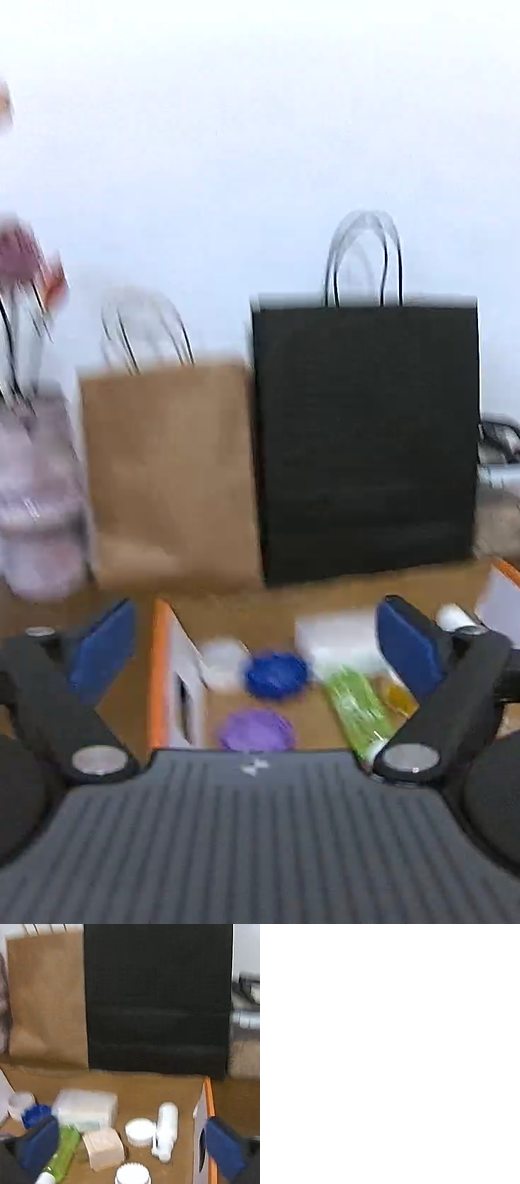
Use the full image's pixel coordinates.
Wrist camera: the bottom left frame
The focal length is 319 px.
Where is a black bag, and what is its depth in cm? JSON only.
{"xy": [158, 982], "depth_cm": 52.1}
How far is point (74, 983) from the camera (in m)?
0.596
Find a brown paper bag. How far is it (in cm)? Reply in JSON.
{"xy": [47, 999], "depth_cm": 62.6}
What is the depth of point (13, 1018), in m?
0.690
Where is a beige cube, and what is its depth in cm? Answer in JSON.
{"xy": [105, 1149], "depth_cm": 36.2}
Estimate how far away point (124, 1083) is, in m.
0.457
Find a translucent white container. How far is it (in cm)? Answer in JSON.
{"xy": [86, 1108], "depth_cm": 43.2}
